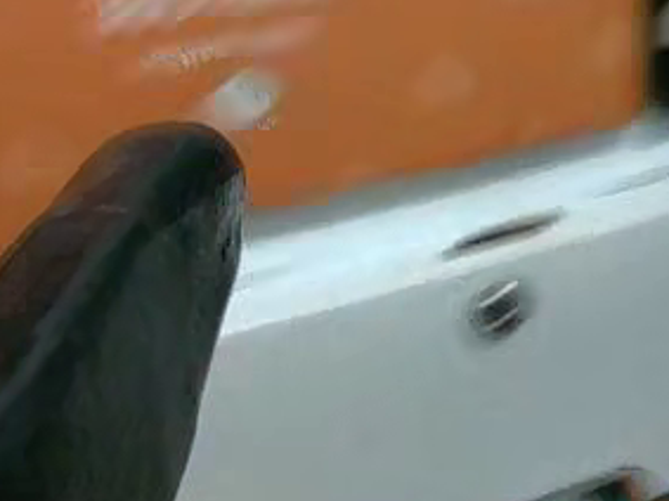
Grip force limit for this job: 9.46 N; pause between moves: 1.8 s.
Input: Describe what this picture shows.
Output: A blurry close-up shows a dark, rounded gripper finger at the left in front of a pale panel with a slot and a small round dark feature, with an orange surface behind it.
Input: Tell me which of the white panel near (549, 343) and the point at (76, 76) is more distant from the lens.
Output: The white panel near (549, 343).
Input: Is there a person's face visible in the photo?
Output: No, there is no face visible in the photo.
Input: Need to know the nearer one: the point at (601, 3) or the point at (140, 138).
Output: The point at (140, 138).
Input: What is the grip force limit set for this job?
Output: The grip force limit is 9.46 N.
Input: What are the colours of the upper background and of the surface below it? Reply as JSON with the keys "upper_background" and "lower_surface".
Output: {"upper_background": "orange", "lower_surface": "white or light grey"}
